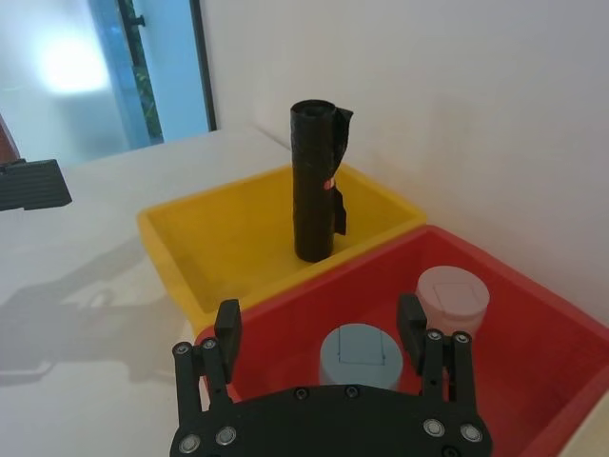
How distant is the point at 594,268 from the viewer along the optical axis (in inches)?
11.81

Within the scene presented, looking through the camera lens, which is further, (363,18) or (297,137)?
(363,18)

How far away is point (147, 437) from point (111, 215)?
0.31 metres

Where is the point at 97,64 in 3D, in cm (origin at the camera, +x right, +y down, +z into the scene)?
(-112.6, -89.1, 200.2)

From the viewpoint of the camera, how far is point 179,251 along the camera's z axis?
1.317ft

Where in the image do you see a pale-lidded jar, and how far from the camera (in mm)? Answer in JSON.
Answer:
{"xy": [452, 296], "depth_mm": 257}

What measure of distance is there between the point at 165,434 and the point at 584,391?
0.888ft

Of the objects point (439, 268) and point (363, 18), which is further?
point (363, 18)

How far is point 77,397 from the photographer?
0.945 ft

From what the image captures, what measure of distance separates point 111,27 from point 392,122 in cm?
212.7

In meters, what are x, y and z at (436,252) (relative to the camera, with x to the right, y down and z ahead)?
(0.118, 0.022, 0.339)

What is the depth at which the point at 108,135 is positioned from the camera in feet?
7.16

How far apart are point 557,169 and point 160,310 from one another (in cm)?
36.7

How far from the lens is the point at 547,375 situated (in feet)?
0.92

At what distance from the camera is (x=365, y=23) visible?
0.41 meters

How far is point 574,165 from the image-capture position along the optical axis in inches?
11.39

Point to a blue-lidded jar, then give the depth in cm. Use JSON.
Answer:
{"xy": [356, 353], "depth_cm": 22.1}

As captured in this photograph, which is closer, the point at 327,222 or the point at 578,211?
the point at 578,211

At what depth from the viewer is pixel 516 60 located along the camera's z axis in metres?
0.30
